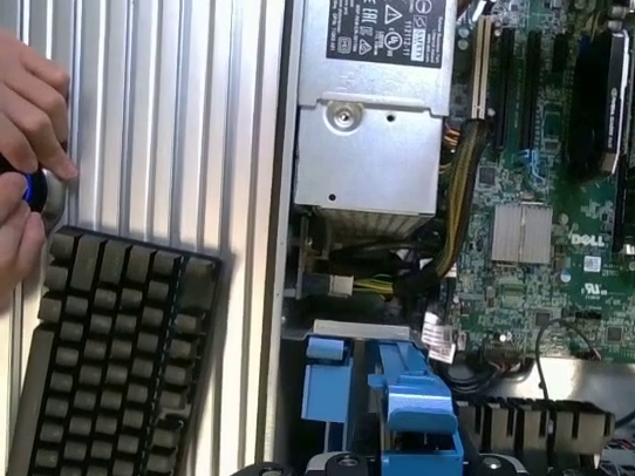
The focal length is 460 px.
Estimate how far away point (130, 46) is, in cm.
36.4
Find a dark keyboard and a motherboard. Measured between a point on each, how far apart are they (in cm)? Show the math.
Dark keyboard: pixel (118, 345), depth ~ 33.5 cm
Motherboard: pixel (623, 243), depth ~ 34.3 cm
Offset in the image plane ~ 38.2 cm
Depth offset = 34.3 - 33.5 = 0.8 cm
Straight-line distance = sqrt(offset in the image plane**2 + depth offset**2) = sqrt(38.2**2 + 0.8**2) = 38.2 cm
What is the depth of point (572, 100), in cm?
33.8
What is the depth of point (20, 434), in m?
0.338
